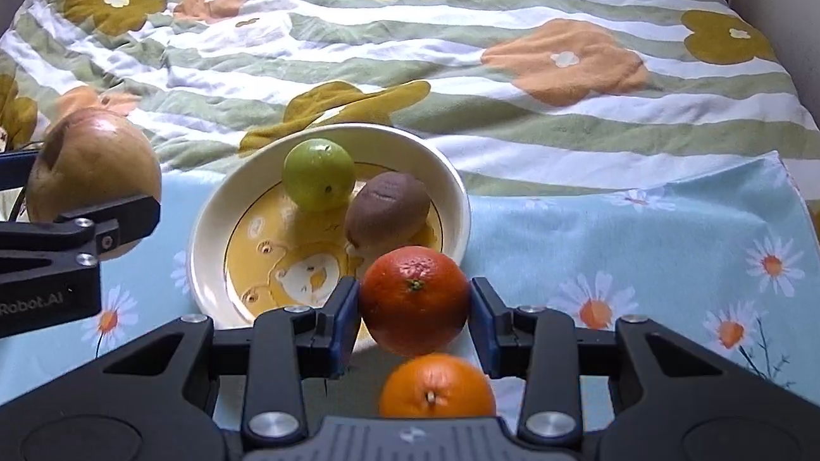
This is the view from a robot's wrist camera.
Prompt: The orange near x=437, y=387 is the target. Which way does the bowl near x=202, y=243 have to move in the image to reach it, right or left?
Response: right

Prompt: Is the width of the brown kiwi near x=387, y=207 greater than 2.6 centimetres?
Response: yes

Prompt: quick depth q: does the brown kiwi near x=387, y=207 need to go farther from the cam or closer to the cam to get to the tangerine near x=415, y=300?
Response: closer

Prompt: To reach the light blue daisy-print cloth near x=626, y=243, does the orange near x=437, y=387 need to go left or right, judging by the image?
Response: right

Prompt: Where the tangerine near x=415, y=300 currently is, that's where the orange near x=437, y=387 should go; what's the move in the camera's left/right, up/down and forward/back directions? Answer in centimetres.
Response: 1.2 centimetres to the left / 7.1 centimetres up / 9.3 centimetres back

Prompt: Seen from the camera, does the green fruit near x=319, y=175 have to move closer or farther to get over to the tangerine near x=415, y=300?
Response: closer

